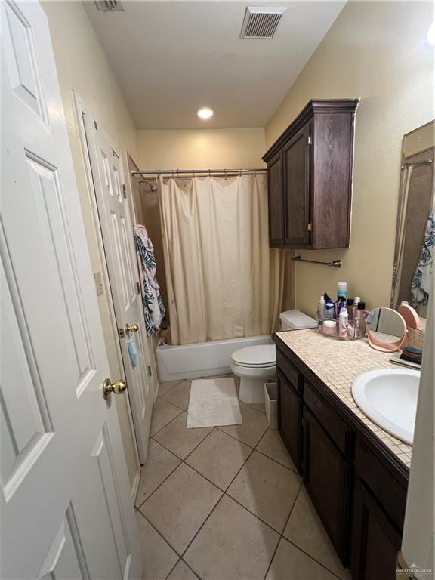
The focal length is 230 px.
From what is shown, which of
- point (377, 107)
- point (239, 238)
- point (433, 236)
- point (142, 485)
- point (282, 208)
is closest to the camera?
point (433, 236)

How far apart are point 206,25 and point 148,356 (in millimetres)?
2225

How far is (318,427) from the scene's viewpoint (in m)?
1.03

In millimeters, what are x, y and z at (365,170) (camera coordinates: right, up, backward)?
(835, 673, -1290)

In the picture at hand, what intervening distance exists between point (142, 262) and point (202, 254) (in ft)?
2.22

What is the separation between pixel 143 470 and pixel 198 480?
14.9 inches

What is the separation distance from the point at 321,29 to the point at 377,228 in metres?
1.26

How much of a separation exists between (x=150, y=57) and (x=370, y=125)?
56.1 inches

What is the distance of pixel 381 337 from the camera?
47.3 inches

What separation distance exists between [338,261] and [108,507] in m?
1.68

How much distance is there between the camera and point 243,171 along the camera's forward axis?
7.36ft

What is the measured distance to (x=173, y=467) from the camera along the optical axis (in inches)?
58.4

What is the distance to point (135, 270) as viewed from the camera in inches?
69.6

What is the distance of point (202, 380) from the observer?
240 cm

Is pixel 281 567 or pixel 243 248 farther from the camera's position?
pixel 243 248

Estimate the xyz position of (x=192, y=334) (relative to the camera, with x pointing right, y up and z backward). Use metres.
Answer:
(-0.26, -0.48, -2.46)

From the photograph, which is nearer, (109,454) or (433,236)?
(109,454)

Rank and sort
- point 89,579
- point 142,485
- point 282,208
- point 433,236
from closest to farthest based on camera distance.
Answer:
point 89,579 → point 433,236 → point 142,485 → point 282,208

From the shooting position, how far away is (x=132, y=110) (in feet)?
6.75

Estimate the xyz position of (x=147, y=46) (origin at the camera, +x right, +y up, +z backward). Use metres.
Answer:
(-0.43, 1.49, -1.40)

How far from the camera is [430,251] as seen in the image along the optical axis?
1.00 m

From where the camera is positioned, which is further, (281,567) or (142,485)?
(142,485)

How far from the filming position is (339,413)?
33.6 inches
